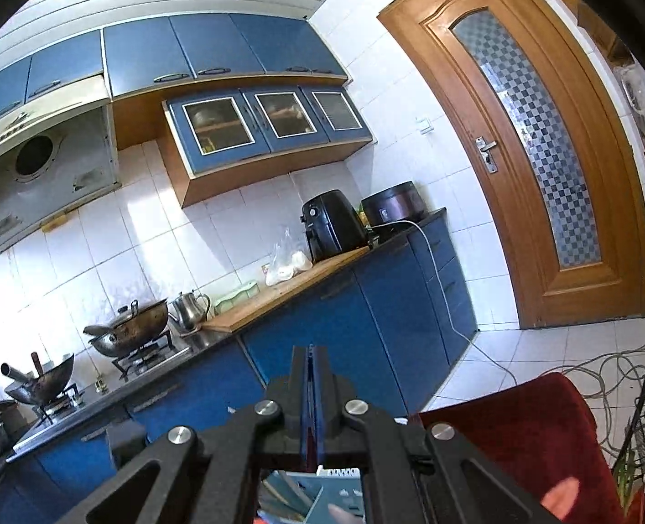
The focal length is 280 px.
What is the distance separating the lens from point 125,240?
99.6 cm

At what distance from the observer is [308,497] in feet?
0.80

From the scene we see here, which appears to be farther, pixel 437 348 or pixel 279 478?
pixel 437 348

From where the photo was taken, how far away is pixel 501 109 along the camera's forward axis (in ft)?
3.09

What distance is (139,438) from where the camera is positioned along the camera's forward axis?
122 millimetres

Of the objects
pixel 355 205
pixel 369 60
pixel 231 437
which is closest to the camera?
pixel 231 437

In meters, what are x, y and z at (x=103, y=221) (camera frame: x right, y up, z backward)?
(-0.956, 0.198, -0.945)

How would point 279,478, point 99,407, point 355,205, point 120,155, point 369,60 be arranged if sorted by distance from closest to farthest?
point 279,478 < point 99,407 < point 120,155 < point 369,60 < point 355,205

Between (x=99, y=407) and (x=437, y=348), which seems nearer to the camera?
(x=99, y=407)

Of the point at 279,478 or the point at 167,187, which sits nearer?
the point at 279,478

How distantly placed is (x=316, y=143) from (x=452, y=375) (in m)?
1.35

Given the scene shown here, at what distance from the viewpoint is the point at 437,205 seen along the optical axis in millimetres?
1455

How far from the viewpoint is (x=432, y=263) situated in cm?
129.3

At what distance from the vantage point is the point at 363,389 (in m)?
0.93

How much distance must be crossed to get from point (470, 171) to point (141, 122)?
1575 mm

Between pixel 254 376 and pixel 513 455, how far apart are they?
66.6 cm

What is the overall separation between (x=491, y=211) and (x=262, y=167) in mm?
1124

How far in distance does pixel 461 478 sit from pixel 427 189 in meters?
1.59

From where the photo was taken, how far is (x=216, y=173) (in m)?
1.00

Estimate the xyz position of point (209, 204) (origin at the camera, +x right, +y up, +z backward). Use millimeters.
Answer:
(-538, 286, -1250)

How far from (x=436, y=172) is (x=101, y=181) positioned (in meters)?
1.63

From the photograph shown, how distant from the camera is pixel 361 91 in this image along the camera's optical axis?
1.46 m

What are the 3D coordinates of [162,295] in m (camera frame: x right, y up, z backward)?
(-0.683, -0.136, -1.052)
